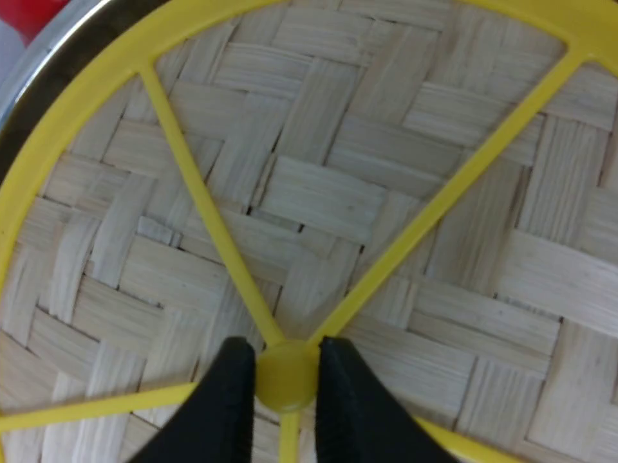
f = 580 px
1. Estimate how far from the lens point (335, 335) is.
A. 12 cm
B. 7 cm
A
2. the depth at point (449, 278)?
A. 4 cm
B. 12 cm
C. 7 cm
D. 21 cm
B
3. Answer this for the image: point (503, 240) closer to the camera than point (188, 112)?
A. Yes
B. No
A
